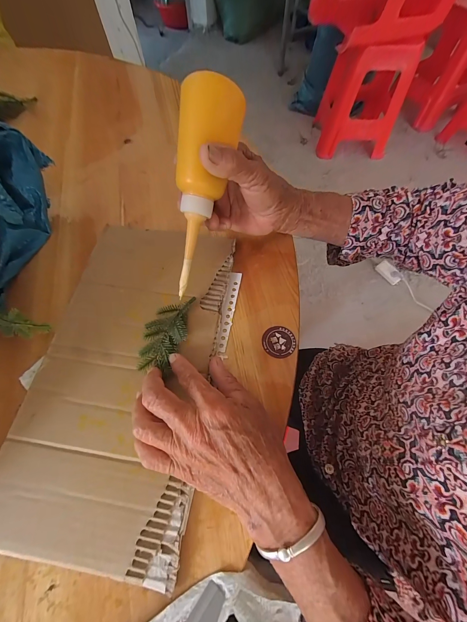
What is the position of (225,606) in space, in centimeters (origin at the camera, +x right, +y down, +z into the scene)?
(-0.7, 21.3, 17.0)

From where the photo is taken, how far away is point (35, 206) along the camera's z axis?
305mm

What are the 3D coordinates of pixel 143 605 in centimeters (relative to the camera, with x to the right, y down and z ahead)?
(-6.6, 21.5, 17.0)

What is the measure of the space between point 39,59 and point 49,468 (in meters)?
0.81

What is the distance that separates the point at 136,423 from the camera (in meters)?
0.18

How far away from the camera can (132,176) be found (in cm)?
37.4

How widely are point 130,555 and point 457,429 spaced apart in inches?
9.98

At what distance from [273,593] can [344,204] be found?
1.208 ft

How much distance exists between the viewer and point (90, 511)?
189 mm

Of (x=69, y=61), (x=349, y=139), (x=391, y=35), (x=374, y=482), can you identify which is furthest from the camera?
(x=349, y=139)

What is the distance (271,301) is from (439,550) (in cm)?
24.5

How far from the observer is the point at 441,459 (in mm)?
180

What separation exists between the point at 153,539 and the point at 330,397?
0.31 meters

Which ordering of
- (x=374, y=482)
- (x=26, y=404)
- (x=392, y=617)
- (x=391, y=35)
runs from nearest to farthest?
(x=392, y=617), (x=26, y=404), (x=374, y=482), (x=391, y=35)

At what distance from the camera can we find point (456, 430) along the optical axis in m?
0.17

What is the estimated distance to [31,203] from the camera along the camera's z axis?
30.2cm

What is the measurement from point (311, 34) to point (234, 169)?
2.01 m

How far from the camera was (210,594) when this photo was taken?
0.569 ft

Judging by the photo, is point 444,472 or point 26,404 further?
point 26,404

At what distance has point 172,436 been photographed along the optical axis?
18.3 centimetres

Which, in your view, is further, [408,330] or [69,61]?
[408,330]

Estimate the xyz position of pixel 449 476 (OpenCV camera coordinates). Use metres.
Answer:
(0.151, 0.118, 0.176)

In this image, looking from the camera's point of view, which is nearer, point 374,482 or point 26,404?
point 26,404
